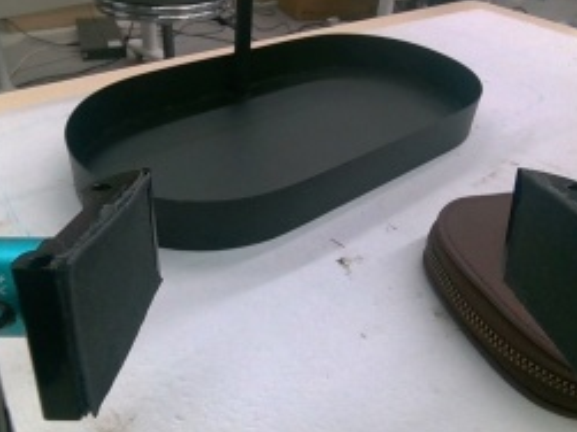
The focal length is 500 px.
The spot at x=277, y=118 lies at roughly 35.8 centimetres from the camera.
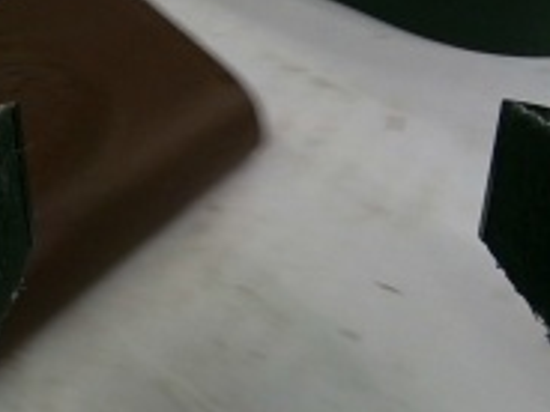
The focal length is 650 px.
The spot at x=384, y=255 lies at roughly 16.5 centimetres from the camera.
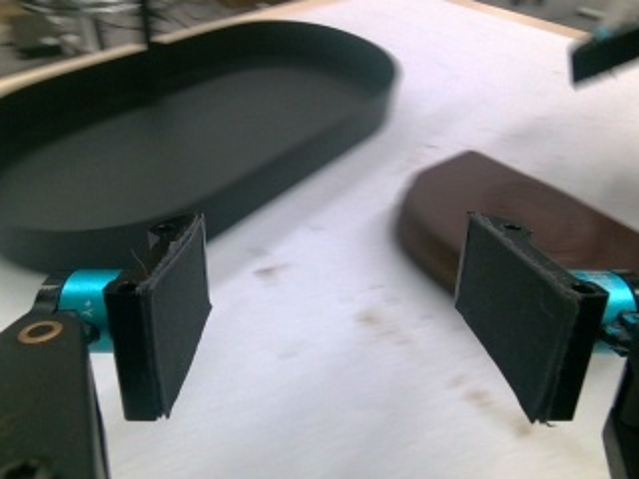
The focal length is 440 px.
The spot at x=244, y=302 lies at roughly 18.9 centimetres from the camera.
